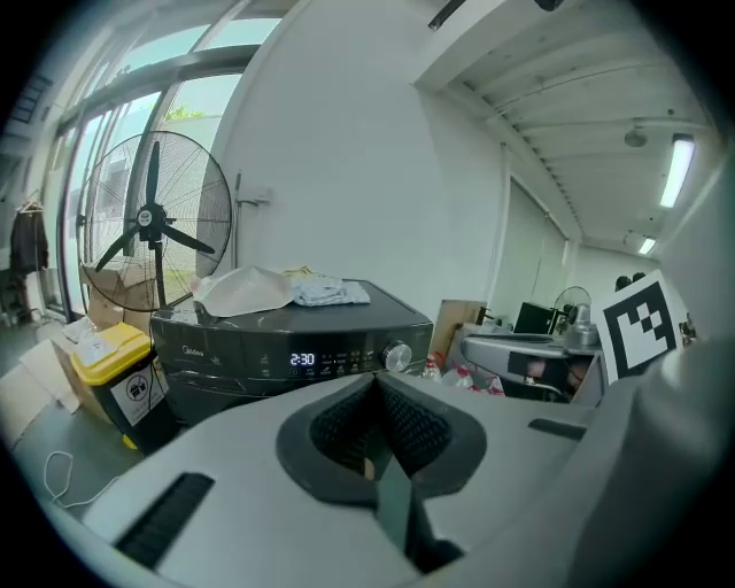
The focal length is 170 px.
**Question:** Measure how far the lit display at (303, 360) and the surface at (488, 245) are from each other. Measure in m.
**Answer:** approx. 1.774 metres

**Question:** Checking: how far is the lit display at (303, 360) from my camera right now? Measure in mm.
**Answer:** approx. 271 millimetres

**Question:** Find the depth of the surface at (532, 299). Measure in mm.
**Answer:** approx. 2460 millimetres

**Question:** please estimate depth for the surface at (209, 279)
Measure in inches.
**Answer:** approx. 10.8 inches

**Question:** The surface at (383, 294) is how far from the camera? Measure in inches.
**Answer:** approx. 22.9 inches

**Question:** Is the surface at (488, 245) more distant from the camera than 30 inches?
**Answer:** yes

